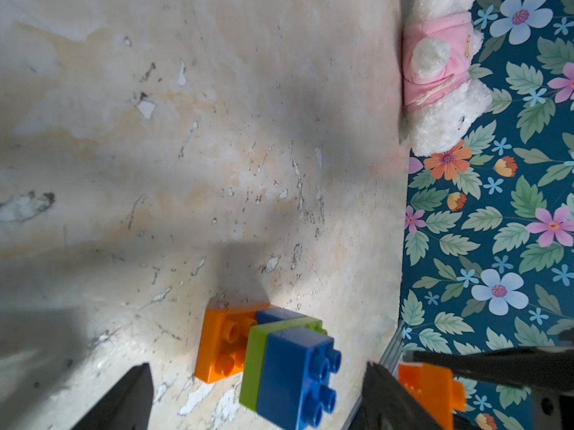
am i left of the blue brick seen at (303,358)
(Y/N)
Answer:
Y
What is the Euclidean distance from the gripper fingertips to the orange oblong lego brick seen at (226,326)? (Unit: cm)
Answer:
5.1 cm
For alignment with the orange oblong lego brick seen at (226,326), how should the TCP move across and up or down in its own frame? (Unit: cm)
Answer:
left: 1.8 cm, down: 2.2 cm
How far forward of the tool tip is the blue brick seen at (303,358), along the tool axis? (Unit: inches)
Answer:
0.6 in
